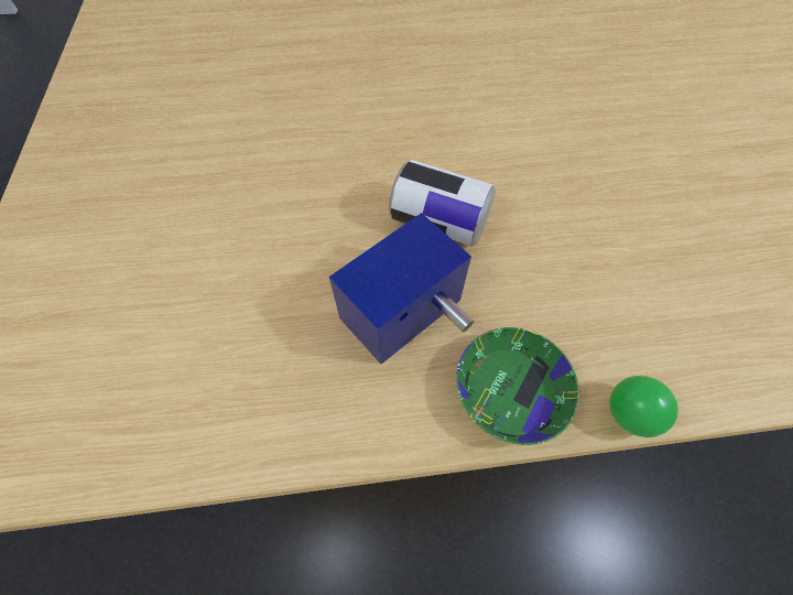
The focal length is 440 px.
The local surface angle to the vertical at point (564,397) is 29 degrees.
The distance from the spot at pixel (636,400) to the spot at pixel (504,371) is 12.1 centimeters.
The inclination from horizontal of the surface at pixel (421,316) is 90 degrees.
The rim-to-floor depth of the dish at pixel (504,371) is 2.6 centimeters.
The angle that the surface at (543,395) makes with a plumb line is 90 degrees.
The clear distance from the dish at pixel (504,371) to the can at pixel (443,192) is 10.9 centimeters.
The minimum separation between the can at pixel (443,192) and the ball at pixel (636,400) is 20.8 centimeters.
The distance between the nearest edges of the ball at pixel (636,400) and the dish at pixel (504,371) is 3.1 centimeters.
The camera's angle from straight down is 29 degrees.
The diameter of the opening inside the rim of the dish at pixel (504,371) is 11.4 centimeters.
